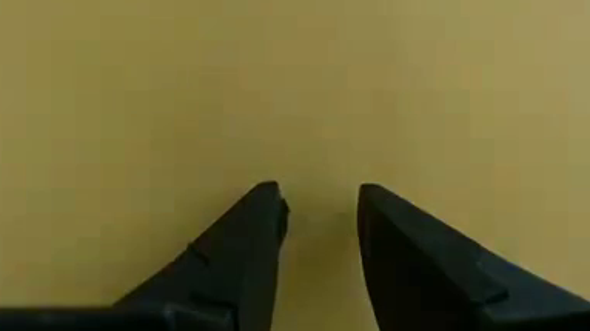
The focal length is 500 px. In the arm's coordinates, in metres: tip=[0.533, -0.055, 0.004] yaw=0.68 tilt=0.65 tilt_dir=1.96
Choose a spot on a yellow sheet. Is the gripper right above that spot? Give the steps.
Yellow sheet: pixel (110, 30)
Where the gripper would land: (320, 212)
Offset right in the image: about -0.048 m
Offset up in the image: about 0.039 m
Image right, in the arm's axes = (cos(yaw), sin(yaw)) = (cos(0.68), sin(0.68)) = (0.778, 0.629)
Image up, in the arm's axes = (-sin(yaw), cos(yaw)) = (-0.629, 0.778)
Move = offset right * image right + offset up * image up = -0.048 * (0.778, 0.629) + 0.039 * (-0.629, 0.778) = (-0.062, 0.000) m
Target = tip + move = (0.533, -0.055) + (-0.062, 0.000) = (0.471, -0.055) m
Length of the move = sqrt((-0.062)^2 + 0.000^2) = 0.062 m
Lined up (within 0.02 m)? 0.062 >= 0.02, so no
